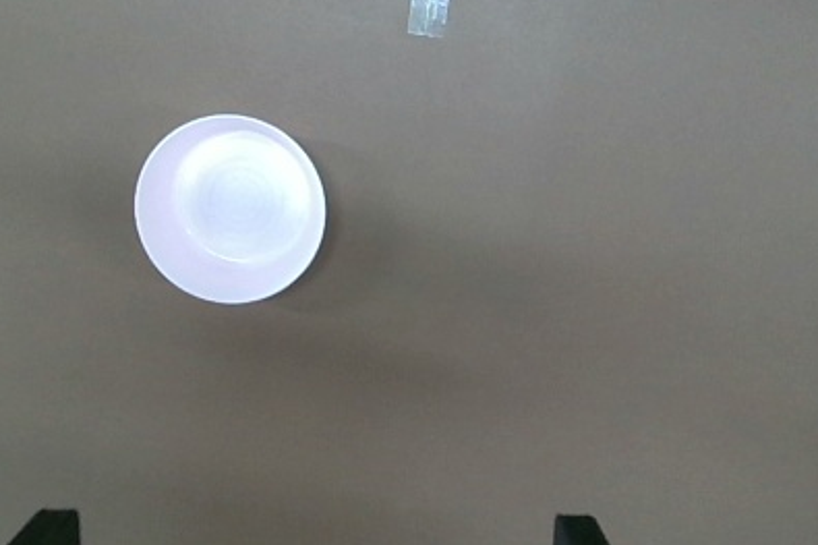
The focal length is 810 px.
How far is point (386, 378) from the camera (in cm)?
56.8
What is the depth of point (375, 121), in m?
0.533
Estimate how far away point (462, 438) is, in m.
0.576
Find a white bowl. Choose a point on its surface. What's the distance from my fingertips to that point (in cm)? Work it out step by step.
Where the fingertips would meet: at (320, 530), depth: about 16.4 cm
White bowl: at (228, 195), depth: about 54.2 cm
Forward = object depth - fingertip depth = 54.2 - 16.4 = 37.8 cm
Right of the fingertips: about -8.5 cm
Down from the fingertips: about -8.3 cm
Total distance = sqrt(forward^2 + right^2 + down^2) = sqrt(37.8^2 + (-8.5)^2 + (-8.3)^2) = 39.6 cm
